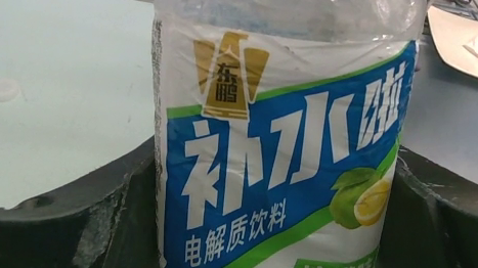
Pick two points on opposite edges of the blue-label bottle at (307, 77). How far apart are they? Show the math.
Physical size ≈ 5.9 cm
Opposite edges: (154, 77), (413, 77)
Apparent size = 413 − 154 = 259 px
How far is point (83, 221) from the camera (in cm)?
6.8
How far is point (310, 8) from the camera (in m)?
0.081
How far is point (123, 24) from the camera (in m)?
0.671
